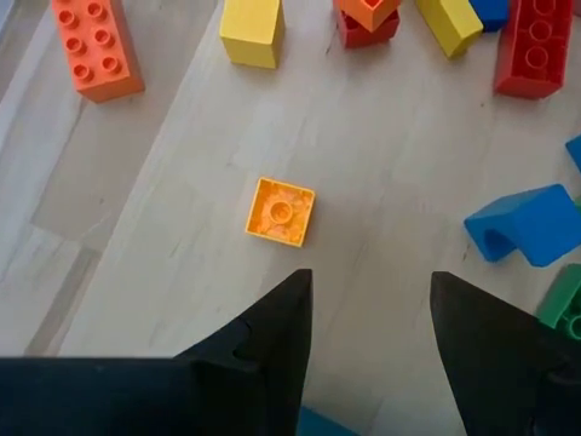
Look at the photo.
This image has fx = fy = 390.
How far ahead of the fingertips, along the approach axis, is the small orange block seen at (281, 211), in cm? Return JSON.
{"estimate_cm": 11.1}
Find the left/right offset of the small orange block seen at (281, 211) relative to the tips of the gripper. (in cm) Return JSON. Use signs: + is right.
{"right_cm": -3.6}
